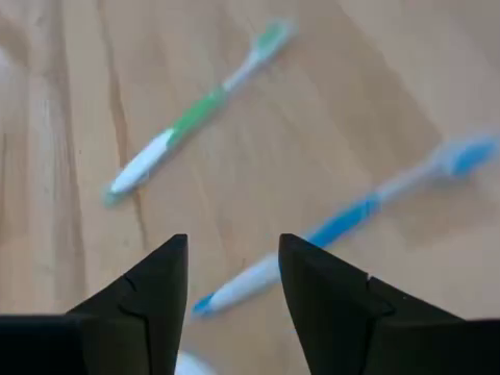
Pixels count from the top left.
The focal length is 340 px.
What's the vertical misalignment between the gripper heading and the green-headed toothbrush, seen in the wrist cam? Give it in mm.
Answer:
Up by 70 millimeters
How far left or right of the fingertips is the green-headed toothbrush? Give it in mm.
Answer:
Right by 38 millimeters
